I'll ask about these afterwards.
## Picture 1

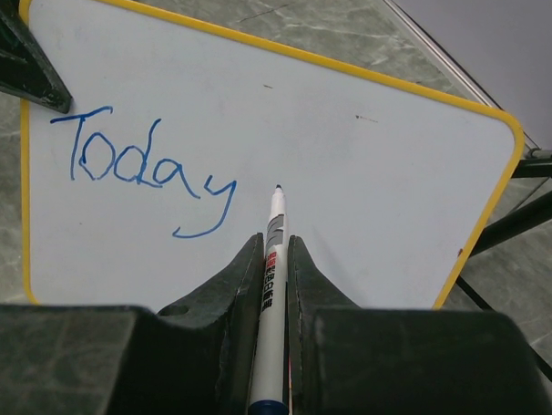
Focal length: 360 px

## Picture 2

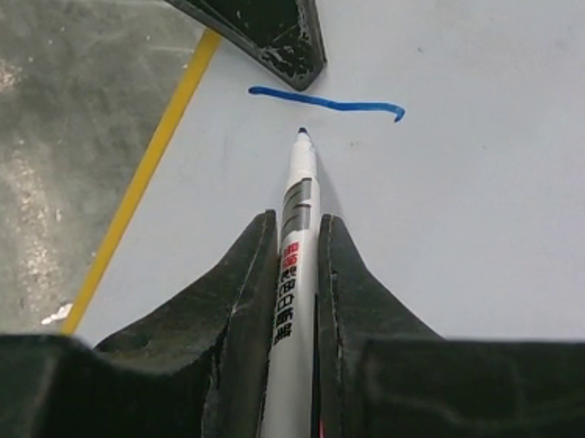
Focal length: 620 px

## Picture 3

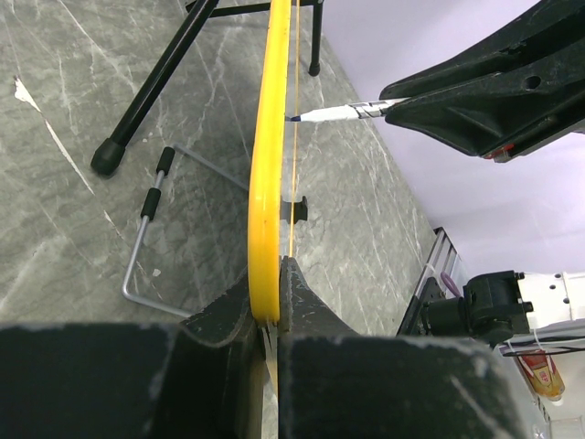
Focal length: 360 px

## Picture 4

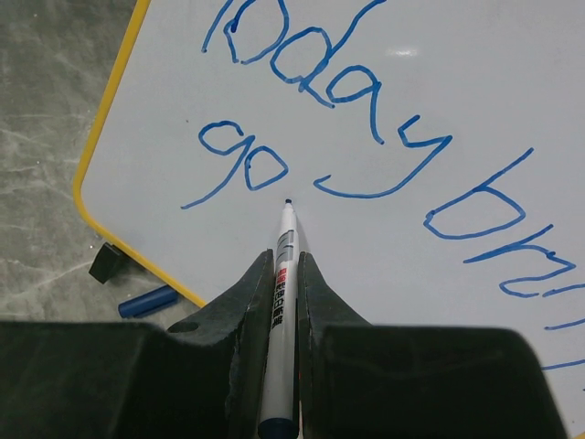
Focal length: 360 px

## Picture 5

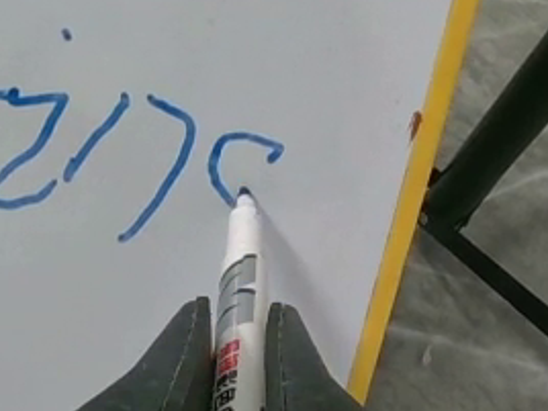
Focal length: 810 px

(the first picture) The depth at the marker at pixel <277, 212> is 7 inches.
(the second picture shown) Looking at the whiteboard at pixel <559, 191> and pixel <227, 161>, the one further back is pixel <227, 161>.
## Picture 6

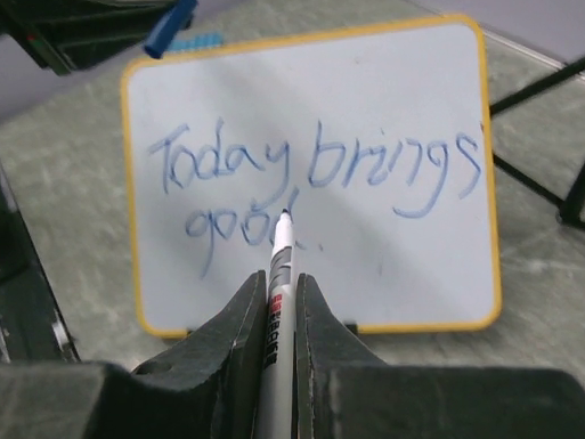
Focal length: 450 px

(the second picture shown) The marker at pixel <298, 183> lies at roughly 7 inches from the camera.
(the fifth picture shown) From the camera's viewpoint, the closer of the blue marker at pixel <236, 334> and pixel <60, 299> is the blue marker at pixel <236, 334>.
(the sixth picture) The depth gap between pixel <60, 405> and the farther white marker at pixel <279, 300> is 4 inches.
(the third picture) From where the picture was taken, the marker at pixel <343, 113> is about 9 inches away.
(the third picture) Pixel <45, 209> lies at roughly 9 inches from the camera.
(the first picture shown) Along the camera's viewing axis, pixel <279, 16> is 21 inches out.
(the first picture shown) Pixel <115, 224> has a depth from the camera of 12 inches.
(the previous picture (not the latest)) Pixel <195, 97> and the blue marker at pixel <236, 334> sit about 3 inches from each other.
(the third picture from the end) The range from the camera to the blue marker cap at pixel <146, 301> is 10 inches.
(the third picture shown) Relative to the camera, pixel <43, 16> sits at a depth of 11 inches.
